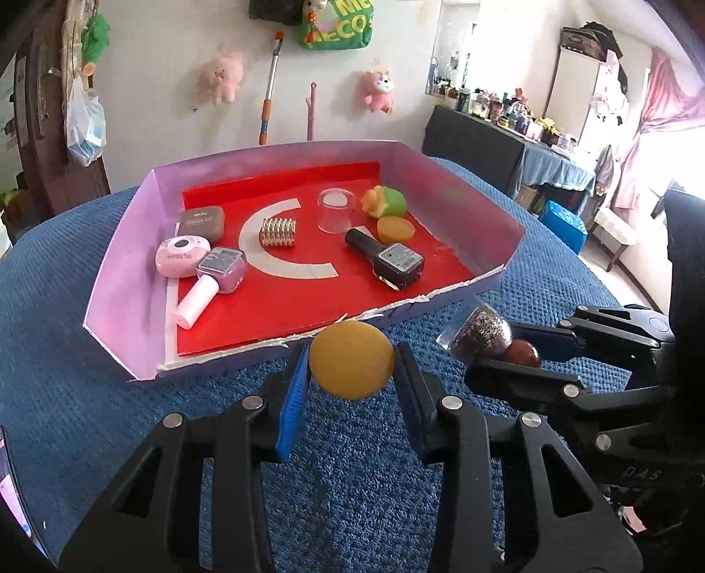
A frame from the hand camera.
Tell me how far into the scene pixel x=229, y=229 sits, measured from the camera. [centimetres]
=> From where the picture was taken, pixel x=229, y=229 is about 25.9 cm away.
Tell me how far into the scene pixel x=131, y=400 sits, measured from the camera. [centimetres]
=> From where the picture was taken, pixel x=131, y=400 is about 12.4 cm away.
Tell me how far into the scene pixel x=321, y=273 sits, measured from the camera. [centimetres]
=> From where the picture was taken, pixel x=321, y=273 is about 22.8 cm away.
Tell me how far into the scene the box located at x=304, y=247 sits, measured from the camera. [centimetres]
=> From where the picture was taken, the box located at x=304, y=247 is about 25.2 cm away.
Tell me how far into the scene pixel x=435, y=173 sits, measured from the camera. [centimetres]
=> From where the picture was taken, pixel x=435, y=173 is about 28.1 cm away.
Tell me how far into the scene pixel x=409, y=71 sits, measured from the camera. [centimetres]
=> From where the picture was taken, pixel x=409, y=71 is about 113.8 cm away.
